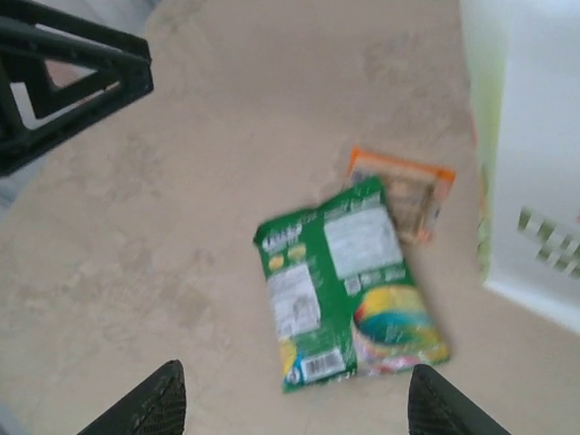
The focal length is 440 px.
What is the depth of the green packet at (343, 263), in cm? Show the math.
Real size ≈ 15.9 cm
Opposite edges: (330, 199), (367, 373)
Size in the image = √((367 − 330)² + (373 − 199)²) = 178 px
Distance from the camera = focal length × real size / size in the image = 440 × 15.9 / 178 = 39.3 cm
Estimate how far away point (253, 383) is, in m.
0.397
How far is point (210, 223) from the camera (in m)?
0.502
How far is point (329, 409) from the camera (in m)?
0.361
